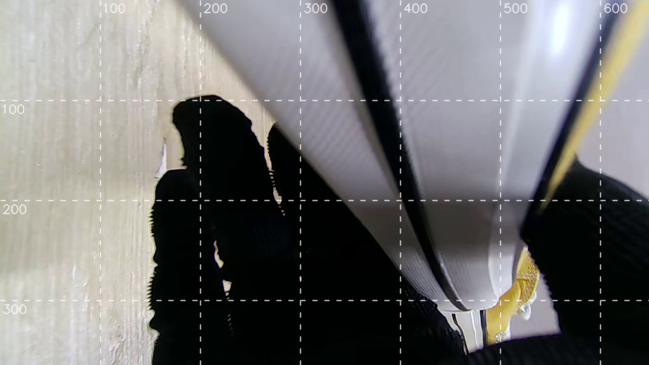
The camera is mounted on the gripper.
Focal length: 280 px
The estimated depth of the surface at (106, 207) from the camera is 0.164 m.
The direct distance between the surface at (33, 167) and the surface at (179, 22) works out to 0.154 m.
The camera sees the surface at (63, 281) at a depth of 0.142 m.
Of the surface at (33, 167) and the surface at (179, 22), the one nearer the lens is the surface at (33, 167).
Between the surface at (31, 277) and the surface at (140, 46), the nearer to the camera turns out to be the surface at (31, 277).
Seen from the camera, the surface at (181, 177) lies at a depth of 0.097 m.
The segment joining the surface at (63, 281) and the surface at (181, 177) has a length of 0.112 m.
